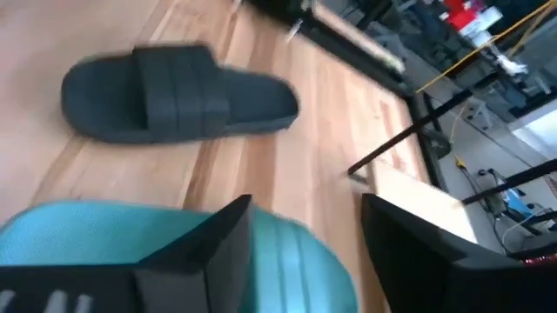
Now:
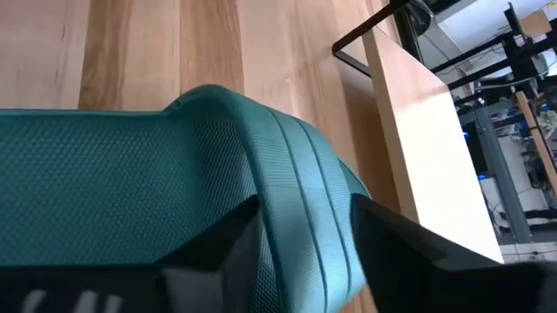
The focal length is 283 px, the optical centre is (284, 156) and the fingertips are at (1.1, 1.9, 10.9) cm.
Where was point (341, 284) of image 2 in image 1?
out of view
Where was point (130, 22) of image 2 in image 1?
[214, 165]
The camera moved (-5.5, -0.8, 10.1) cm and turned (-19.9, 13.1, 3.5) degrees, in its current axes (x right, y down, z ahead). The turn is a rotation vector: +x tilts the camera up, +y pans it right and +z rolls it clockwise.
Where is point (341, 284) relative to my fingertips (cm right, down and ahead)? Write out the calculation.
In image 1: out of view, so can't triangulate
Depth ≈ 11.0 cm
Right of the camera = (x - centre x) × depth / focal length = (341 - 284) × 11.0 / 283 = 2.2 cm
Down from the camera = (y - centre y) × depth / focal length = (284 - 156) × 11.0 / 283 = 5.0 cm
Offset = (right, down, depth) - fingertips = (2.2, 5.0, 11.0) - (1.1, 1.9, 10.9) = (1.1, 3.1, 0.1) cm
Between the fingers? no
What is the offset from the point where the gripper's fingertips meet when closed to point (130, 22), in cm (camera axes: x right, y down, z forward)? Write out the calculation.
In image 1: (214, 165)
Lens distortion: small
With the camera's turn undone = (214, 165) rotated by (19.9, -13.1, -3.5) degrees = (131, 67)
Shift in y = 67 - 22 = 45 px
Pixels from centre = 67 - 156 = -89 px
Depth = (focal length × move down - pixels from centre × move ahead) / shift = (283 × (-0.8) - (-89) × 10.1) / 45 = (-226.4 - (-898.9)) / 45 = 672.5 / 45 = 14.9 cm
Right of the camera ≈ -8.2 cm
Down from the camera ≈ -7.2 cm
Offset = (right, down, depth) - fingertips = (-8.2, -7.2, 14.9) - (1.1, 1.9, 10.9) = (-9.3, -9.1, 4.0) cm
Between the fingers? no
